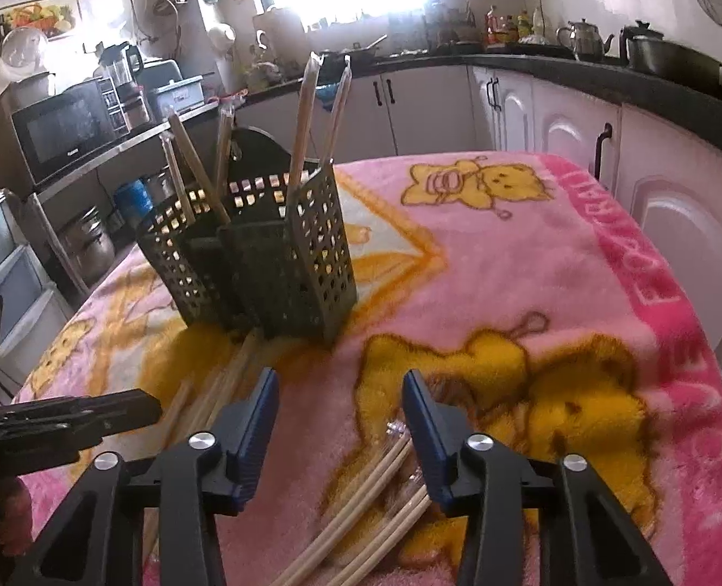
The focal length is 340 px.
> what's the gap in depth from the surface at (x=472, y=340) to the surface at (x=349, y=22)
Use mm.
1347 mm.
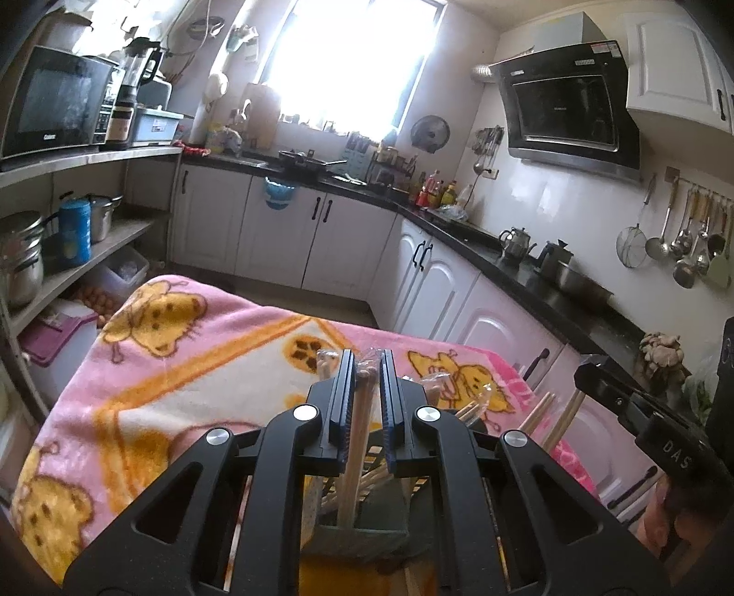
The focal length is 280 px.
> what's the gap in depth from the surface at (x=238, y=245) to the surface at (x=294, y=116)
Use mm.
246 mm.
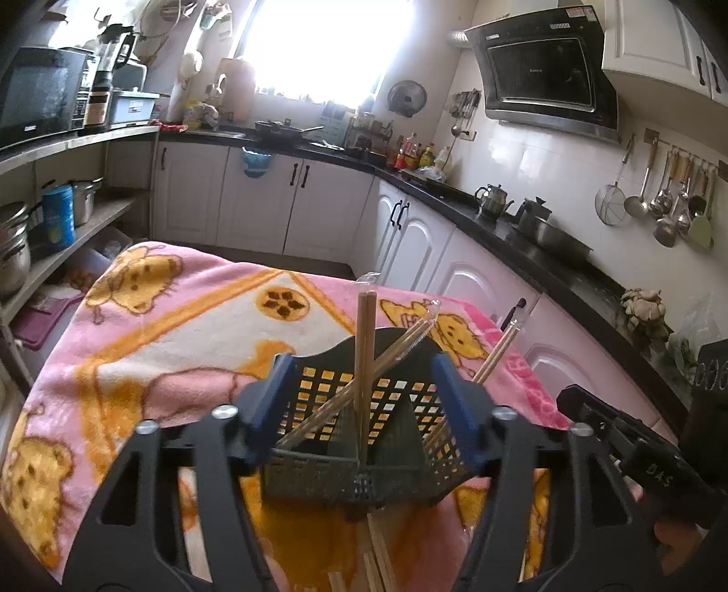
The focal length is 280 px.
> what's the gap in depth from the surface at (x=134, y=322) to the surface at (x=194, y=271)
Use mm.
141 mm.
